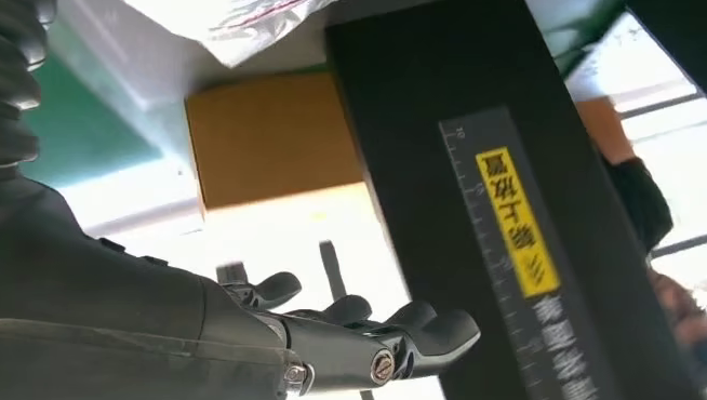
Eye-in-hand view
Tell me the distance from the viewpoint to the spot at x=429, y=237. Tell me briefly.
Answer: The spot at x=429, y=237 has a depth from the camera of 0.289 metres.
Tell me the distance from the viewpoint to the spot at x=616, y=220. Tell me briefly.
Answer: The spot at x=616, y=220 has a depth from the camera of 0.289 metres.
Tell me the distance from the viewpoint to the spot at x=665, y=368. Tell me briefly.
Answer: The spot at x=665, y=368 has a depth from the camera of 0.267 metres.
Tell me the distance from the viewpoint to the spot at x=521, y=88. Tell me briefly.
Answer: The spot at x=521, y=88 has a depth from the camera of 0.312 metres.
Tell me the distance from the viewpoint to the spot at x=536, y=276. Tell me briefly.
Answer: The spot at x=536, y=276 has a depth from the camera of 0.282 metres.
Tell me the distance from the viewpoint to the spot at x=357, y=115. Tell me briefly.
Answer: The spot at x=357, y=115 has a depth from the camera of 0.311 metres.
